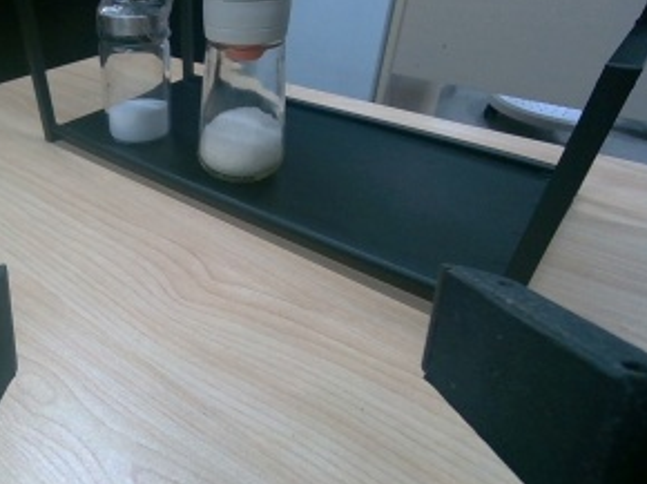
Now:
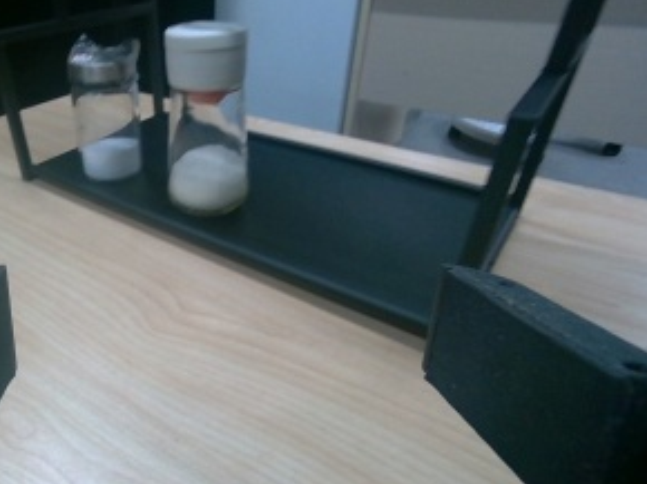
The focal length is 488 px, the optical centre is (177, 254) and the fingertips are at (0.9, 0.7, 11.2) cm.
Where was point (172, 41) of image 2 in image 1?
out of view
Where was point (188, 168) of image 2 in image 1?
[220, 131]
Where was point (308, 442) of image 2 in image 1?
[346, 423]
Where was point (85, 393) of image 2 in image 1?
[109, 360]
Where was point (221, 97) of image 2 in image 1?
[261, 52]
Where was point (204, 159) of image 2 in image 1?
[237, 122]
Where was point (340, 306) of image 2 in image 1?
[380, 281]
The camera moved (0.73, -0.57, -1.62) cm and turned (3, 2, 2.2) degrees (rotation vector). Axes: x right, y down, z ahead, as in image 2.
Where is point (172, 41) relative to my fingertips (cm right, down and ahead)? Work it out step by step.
Same point in image 1: out of view, so can't triangulate
Depth by eye ≈ 32.3 cm
Right of the camera = (x - centre x) · depth / focal length = (172 - 177) · 32.3 / 488 = -0.3 cm
Down from the camera = (y - centre y) · depth / focal length = (41 - 254) · 32.3 / 488 = -14.1 cm
From the fingertips = (right, down, depth) - fingertips = (-0.3, -14.1, 32.3) - (0.9, 0.7, 11.2) = (-1.2, -14.8, 21.1) cm
Would the fingertips close on that exact spot? no
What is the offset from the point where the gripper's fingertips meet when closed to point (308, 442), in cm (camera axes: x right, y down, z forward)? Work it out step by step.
Same point in image 1: (346, 423)
Lens distortion: small
With the camera's turn undone = (346, 423) rotated by (-3, -2, -2.2) degrees = (337, 444)
Disparity in x = 337 - 308 = 29 px
Pixels from centre = 337 - 177 = 160 px
Depth = (focal length · move right - pixels from centre · move ahead) / disparity = (488 · 0.73 - 160 · (-1.62)) / 29 = (356.24 - (-259.2)) / 29 = 615.44 / 29 = 21.2 cm
Right of the camera = (x - centre x) · depth / focal length = (308 - 177) · 21.2 / 488 = 5.7 cm
Down from the camera = (y - centre y) · depth / focal length = (442 - 254) · 21.2 / 488 = 8.2 cm
From the fingertips = (right, down, depth) - fingertips = (5.7, 8.2, 21.2) - (0.9, 0.7, 11.2) = (4.8, 7.5, 10.0) cm
Would the fingertips close on that exact spot? no
